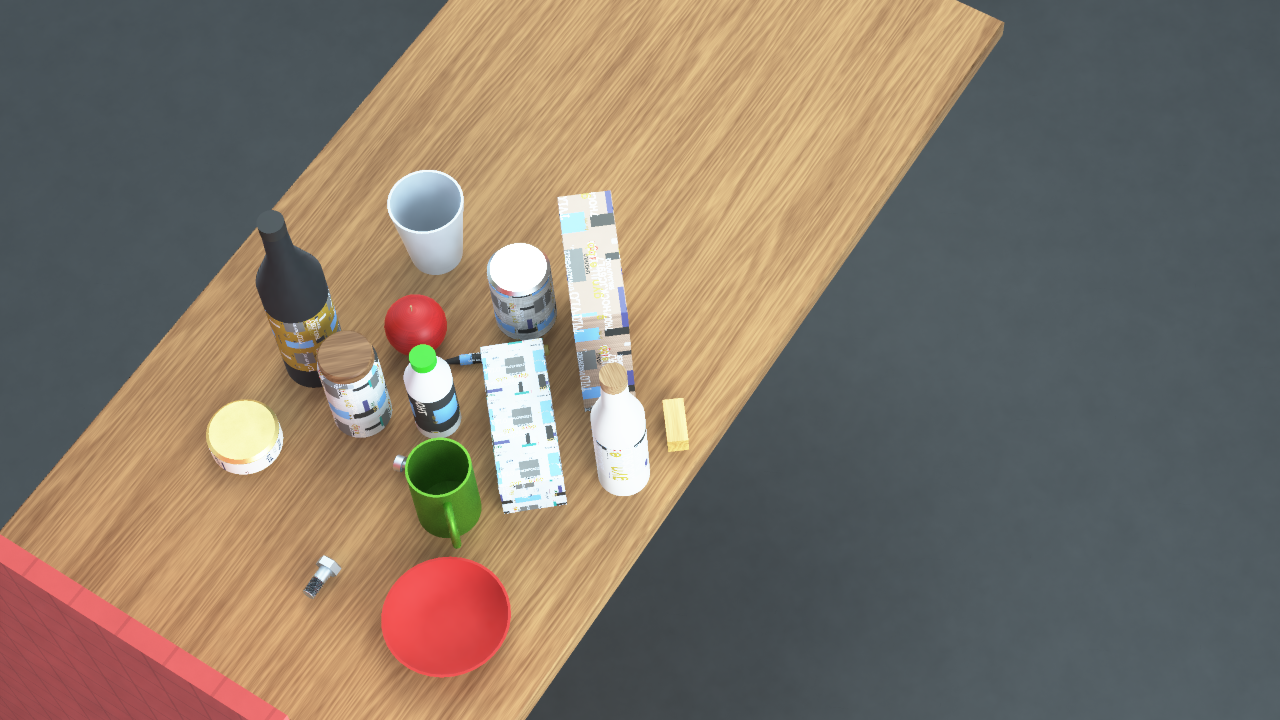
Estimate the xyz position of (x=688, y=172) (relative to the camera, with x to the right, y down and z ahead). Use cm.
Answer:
(6.0, -23.2, 280.4)

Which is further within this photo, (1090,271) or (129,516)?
(1090,271)

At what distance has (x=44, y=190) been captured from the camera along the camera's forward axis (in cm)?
392.9

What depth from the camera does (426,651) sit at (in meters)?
2.499

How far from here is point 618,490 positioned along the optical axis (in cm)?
257.5

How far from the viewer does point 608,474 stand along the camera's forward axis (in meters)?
2.548

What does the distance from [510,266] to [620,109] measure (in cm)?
34.0

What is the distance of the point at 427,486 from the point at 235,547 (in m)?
0.228

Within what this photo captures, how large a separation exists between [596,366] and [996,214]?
1.443 meters

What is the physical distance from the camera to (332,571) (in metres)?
2.535

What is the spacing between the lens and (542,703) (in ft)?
11.223

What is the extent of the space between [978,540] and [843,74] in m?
0.956

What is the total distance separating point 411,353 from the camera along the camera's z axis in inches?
99.29

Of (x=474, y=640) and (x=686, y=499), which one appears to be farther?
(x=686, y=499)

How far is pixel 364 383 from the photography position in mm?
2535

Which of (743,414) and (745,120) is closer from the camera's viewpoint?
(745,120)

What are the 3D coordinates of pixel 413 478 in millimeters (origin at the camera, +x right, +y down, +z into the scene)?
(-254, 133, 2538)

